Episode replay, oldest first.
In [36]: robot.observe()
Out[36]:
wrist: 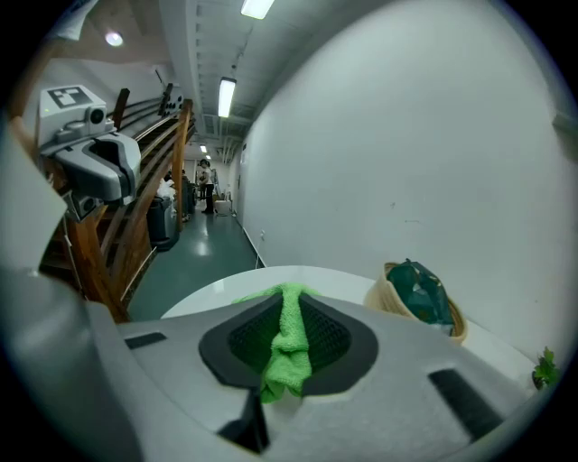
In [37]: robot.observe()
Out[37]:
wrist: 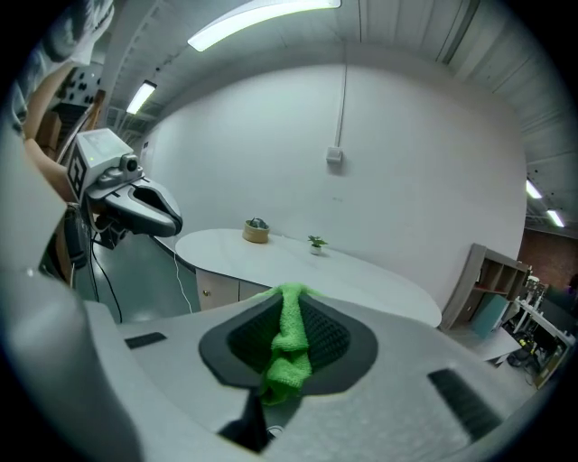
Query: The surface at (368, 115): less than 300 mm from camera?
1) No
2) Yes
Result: 1
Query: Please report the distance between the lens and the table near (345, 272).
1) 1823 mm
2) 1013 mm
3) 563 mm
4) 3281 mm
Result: 3
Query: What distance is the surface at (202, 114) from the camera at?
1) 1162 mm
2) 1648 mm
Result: 1
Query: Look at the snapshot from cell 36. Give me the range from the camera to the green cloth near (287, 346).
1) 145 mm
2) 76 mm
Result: 2
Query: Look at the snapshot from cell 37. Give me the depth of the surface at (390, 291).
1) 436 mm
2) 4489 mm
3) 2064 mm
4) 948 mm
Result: 1
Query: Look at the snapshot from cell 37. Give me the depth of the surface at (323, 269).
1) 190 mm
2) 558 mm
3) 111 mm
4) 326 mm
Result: 2
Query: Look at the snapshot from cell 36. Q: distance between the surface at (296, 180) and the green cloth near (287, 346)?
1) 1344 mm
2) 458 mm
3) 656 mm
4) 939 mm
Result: 4
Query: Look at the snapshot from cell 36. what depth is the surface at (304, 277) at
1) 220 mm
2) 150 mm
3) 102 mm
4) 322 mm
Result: 4
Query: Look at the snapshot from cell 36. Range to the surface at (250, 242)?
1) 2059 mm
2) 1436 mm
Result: 1
